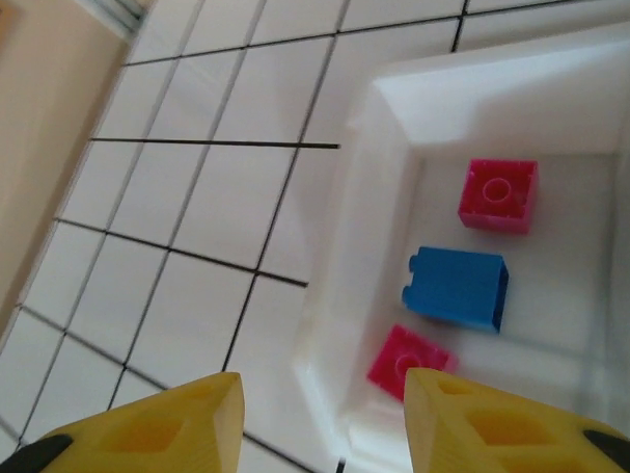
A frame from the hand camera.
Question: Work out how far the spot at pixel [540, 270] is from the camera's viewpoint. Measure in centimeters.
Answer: Roughly 20.1 cm.

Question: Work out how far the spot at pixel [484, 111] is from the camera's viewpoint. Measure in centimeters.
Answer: Roughly 19.9 cm.

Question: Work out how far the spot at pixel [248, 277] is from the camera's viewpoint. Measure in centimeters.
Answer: Roughly 29.3 cm.

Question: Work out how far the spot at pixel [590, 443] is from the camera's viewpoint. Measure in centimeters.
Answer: Roughly 5.9 cm.

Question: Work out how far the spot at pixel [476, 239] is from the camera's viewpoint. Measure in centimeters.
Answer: Roughly 22.1 cm.

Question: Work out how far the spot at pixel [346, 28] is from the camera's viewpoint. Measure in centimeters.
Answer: Roughly 32.6 cm.

